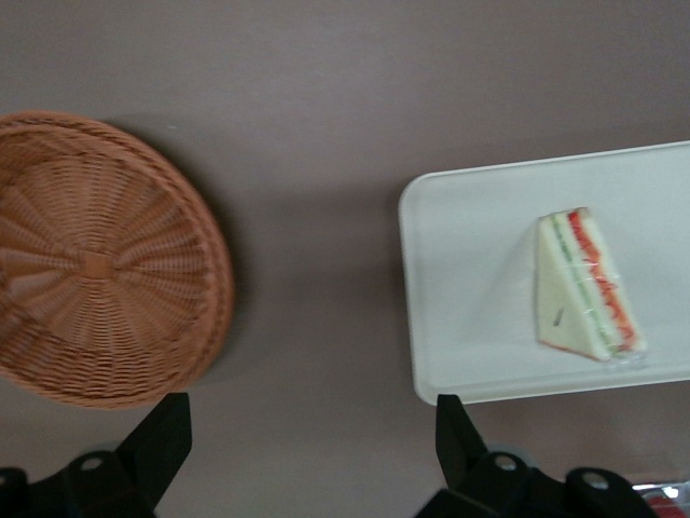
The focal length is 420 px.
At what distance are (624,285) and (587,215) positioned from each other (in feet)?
0.322

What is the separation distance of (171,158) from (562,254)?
39.0 centimetres

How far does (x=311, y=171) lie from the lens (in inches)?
16.09

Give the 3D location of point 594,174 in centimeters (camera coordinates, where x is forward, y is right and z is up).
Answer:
(40.6, 24.1, 8.8)

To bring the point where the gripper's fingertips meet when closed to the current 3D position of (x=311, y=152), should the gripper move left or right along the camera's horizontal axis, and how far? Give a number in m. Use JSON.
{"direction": "left", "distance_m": 0.023}

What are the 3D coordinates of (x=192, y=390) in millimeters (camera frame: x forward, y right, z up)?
(489, -183, -147)

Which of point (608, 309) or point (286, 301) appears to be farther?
point (286, 301)

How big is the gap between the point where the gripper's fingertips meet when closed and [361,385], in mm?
336

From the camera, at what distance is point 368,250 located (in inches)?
17.10

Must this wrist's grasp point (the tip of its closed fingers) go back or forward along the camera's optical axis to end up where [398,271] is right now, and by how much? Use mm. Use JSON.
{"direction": "forward", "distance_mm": 278}

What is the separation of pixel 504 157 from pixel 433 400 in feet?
0.913

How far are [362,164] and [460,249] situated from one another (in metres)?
0.133

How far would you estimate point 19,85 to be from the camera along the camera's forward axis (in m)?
0.386

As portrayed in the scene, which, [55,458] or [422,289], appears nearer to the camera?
[422,289]

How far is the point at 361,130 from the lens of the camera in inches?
15.61

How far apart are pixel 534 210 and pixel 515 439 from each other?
283 millimetres

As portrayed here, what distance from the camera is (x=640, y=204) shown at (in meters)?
0.414

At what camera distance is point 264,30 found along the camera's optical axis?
0.370 m

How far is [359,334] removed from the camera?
1.525 ft

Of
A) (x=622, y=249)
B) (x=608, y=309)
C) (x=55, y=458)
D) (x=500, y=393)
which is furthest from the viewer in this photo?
(x=55, y=458)

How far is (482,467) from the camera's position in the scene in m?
0.101

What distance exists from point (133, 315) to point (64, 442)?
0.219 m

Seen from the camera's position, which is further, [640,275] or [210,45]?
[640,275]

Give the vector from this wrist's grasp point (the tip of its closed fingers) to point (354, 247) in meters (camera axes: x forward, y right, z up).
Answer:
(0.270, 0.019, 0.070)

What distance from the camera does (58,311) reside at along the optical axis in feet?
1.463

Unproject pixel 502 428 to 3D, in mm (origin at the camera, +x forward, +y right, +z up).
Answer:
(503, 187, -199)

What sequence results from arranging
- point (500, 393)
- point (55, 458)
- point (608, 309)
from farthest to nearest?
point (55, 458)
point (500, 393)
point (608, 309)
